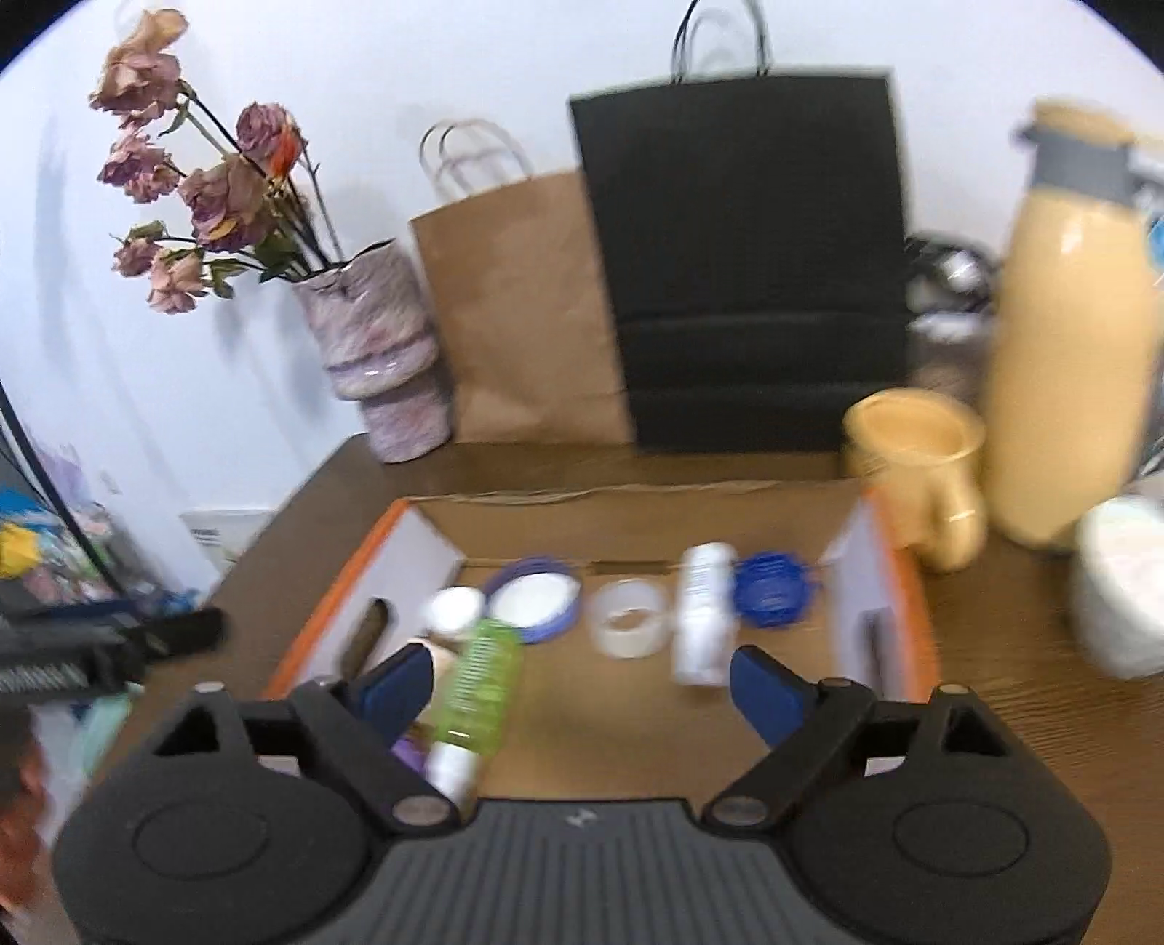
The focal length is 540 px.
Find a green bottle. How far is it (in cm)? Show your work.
Pixel: (471, 717)
Edges: (443, 703), (504, 719)
Size in pixels = √((504 - 443)² + (719 - 703)²) = 63 px
Real size ≈ 3.5 cm
Depth = focal length × real size / size in pixels = 540 × 3.5 / 63 = 30.0 cm
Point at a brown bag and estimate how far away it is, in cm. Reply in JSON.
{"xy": [511, 257], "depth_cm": 46.2}
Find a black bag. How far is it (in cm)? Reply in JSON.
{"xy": [746, 201], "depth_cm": 33.5}
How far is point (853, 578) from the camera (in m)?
0.292
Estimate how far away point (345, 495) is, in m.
0.576
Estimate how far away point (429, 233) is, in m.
0.487
